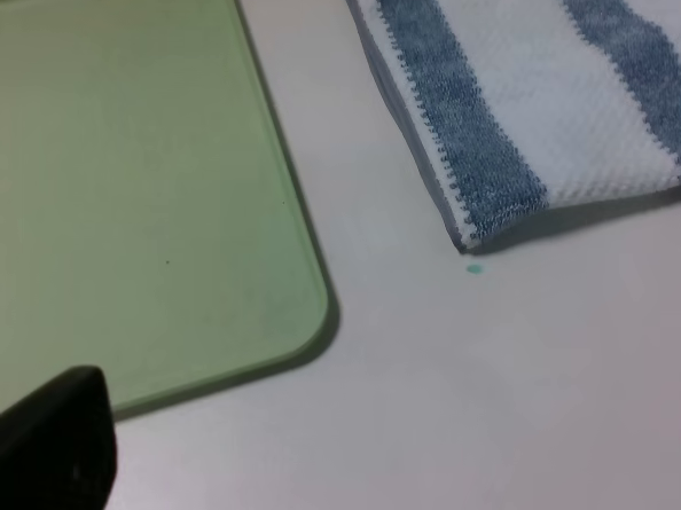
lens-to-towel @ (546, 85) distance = 48.1cm
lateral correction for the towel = right
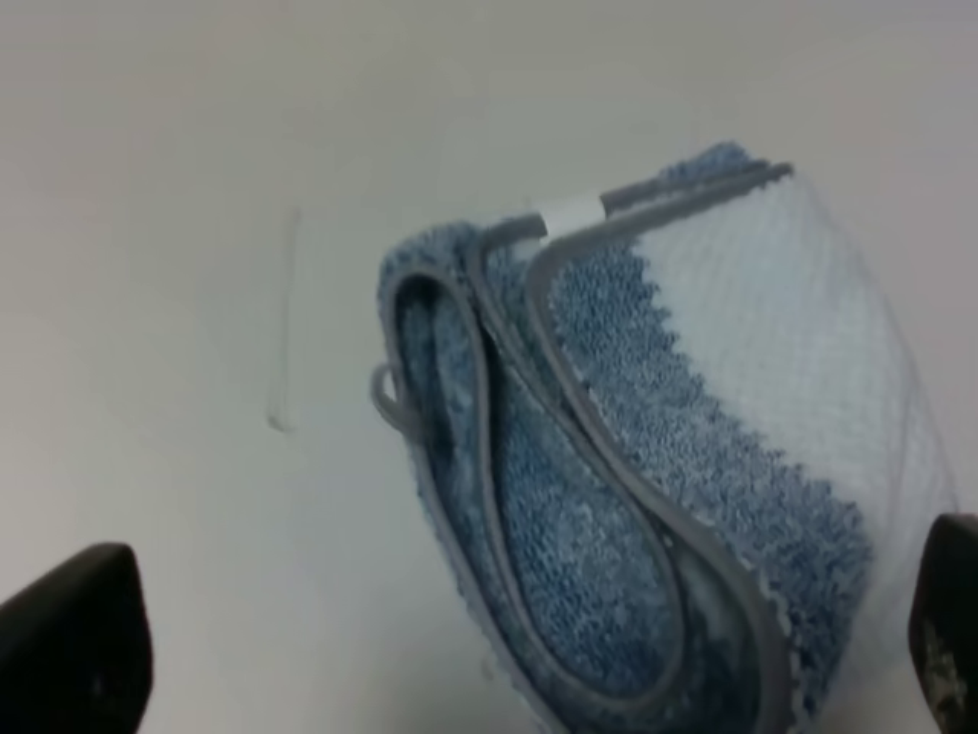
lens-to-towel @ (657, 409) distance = 26.4cm
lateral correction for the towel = right
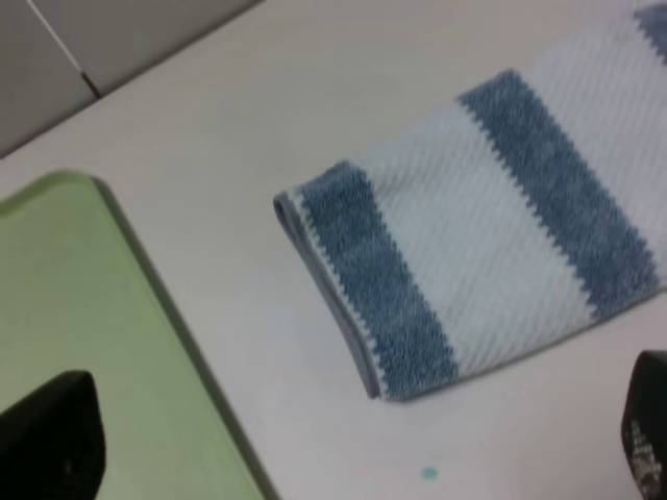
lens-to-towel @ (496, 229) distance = 42.8cm
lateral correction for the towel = right
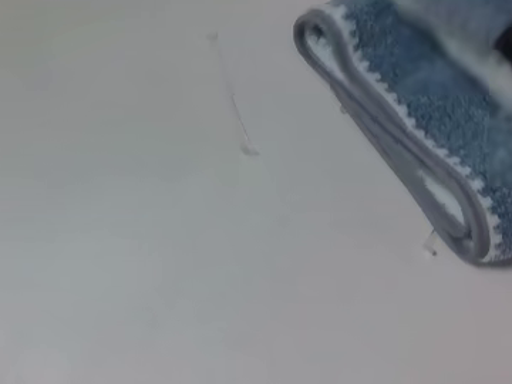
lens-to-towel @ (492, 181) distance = 38.5cm
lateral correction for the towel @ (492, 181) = right
